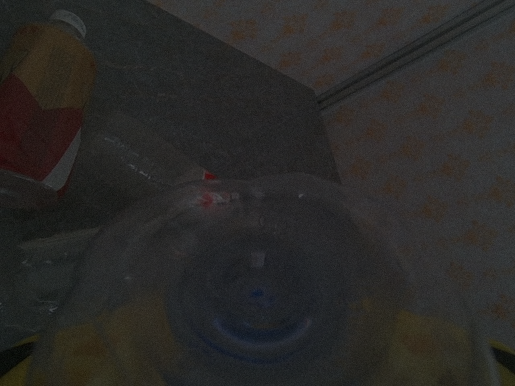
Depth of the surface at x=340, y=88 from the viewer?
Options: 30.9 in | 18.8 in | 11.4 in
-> 30.9 in
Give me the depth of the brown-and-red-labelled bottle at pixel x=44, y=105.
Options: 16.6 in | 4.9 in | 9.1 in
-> 9.1 in
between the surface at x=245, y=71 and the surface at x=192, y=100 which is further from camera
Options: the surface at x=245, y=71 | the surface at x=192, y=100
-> the surface at x=245, y=71
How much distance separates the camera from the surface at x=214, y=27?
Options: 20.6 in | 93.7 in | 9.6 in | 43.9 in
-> 20.6 in
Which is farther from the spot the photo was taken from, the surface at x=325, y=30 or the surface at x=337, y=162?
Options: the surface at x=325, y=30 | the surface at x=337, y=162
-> the surface at x=337, y=162
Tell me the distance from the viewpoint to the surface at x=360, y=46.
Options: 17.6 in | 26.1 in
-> 26.1 in
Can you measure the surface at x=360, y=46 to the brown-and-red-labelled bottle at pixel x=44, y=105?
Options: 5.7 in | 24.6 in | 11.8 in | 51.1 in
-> 24.6 in
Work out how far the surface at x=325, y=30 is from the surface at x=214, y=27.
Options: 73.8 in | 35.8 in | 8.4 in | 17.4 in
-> 8.4 in
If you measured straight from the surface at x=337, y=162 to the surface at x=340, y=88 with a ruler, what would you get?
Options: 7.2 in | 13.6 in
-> 7.2 in
